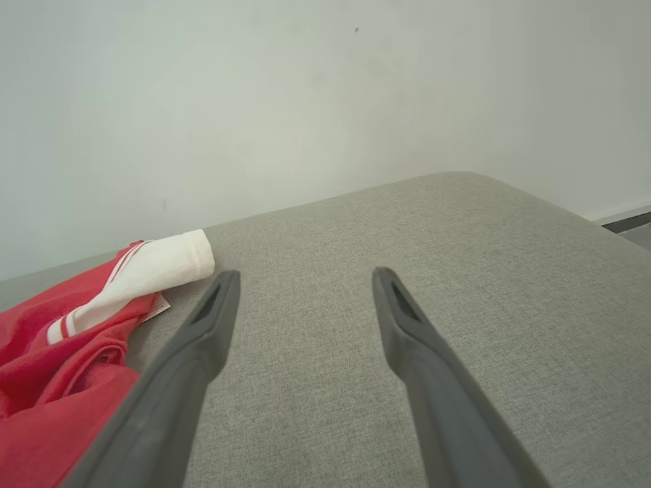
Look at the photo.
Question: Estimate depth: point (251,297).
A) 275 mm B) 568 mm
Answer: A

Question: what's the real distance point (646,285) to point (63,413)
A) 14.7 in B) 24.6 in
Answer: A

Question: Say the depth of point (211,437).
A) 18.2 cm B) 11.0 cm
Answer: A

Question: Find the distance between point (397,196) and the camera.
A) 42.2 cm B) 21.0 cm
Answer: A

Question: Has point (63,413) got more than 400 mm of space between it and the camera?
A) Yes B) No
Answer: B

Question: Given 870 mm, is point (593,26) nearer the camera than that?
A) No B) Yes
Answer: B

